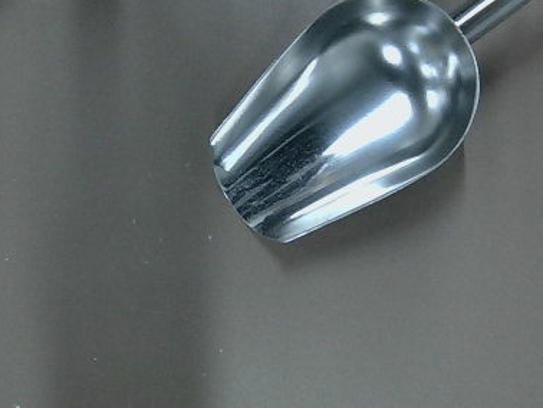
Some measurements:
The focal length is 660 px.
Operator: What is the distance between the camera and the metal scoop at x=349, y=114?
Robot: 0.340 m.
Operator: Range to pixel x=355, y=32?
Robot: 0.333 m.
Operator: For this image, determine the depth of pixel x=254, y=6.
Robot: 0.373 m.
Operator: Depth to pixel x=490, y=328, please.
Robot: 0.352 m.
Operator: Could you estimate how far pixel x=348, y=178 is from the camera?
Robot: 0.343 m.
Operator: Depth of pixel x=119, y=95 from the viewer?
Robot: 0.374 m.
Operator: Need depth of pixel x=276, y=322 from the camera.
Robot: 0.360 m.
